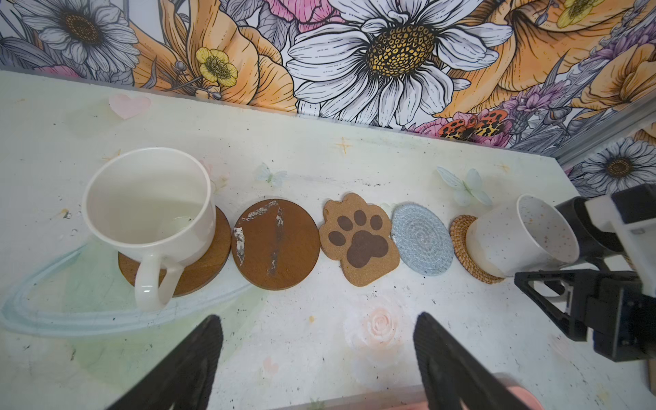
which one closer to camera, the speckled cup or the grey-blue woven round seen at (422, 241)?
The speckled cup
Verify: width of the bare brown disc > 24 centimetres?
Nope
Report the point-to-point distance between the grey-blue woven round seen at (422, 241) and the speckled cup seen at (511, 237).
About 10.6 centimetres
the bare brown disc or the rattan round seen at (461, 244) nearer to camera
The bare brown disc
